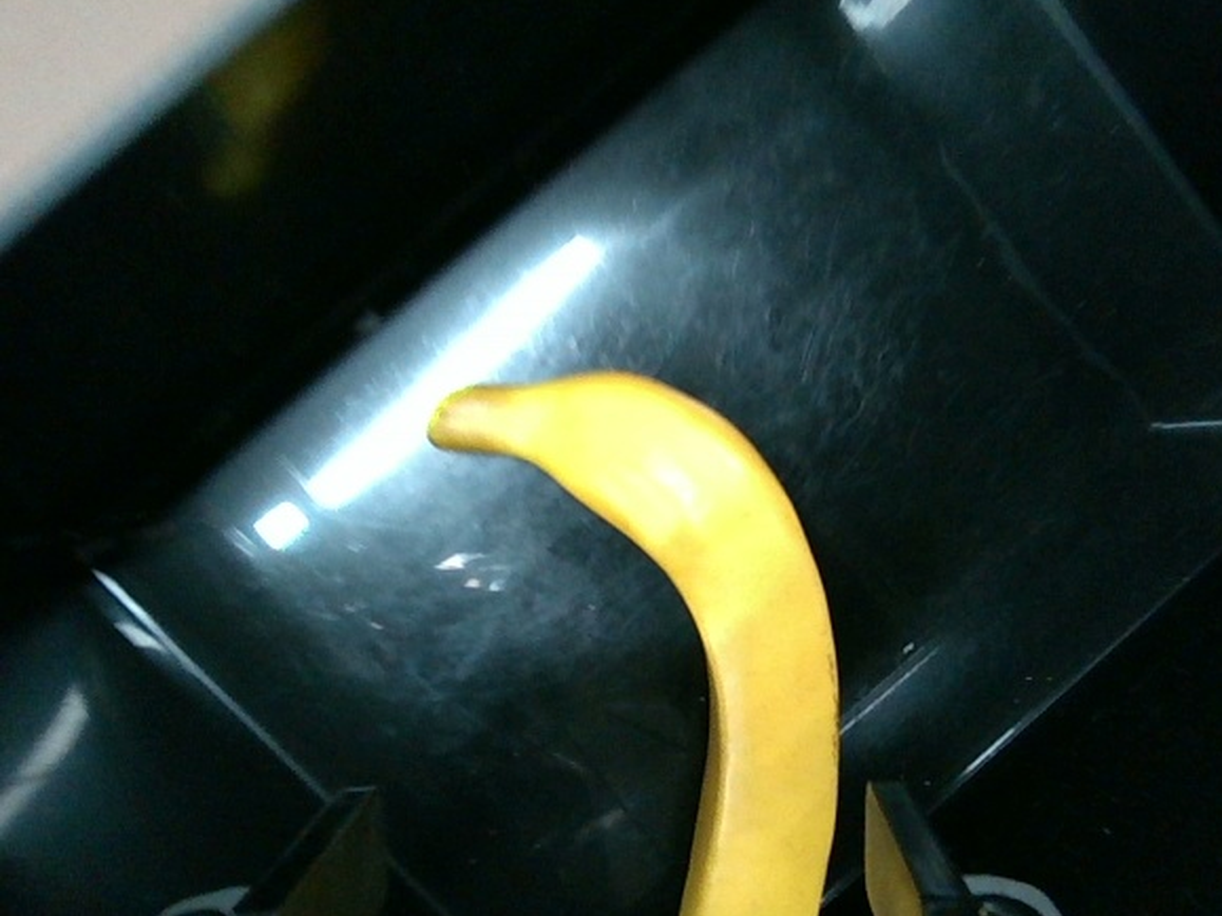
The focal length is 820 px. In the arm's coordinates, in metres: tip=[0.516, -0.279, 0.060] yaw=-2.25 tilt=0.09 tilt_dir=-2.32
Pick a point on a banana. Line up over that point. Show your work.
Banana: at (729, 676)
Spot straight below the gripper: (625, 690)
Error right in the picture ≈ 0.024 m
Error up in the picture ≈ 0.014 m
Picture right, in the arm's axes = (cos(yaw), sin(yaw)) = (cos(-2.25), sin(-2.25)) = (-0.628, -0.778)
Picture up, in the arm's axes = (-sin(yaw), cos(yaw)) = (0.778, -0.628)
Move = error right × picture right + error up × picture up = 0.024 × (-0.628, -0.778) + 0.014 × (0.778, -0.628) = (-0.004, -0.027) m
New position = tip + move = (0.516, -0.279) + (-0.004, -0.027) = (0.512, -0.306) m
Distance to move = √((-0.004)² + (-0.027)²) = 0.027 m
Lined up before moving (within 0.02 m)? 0.027 ≥ 0.02, so no
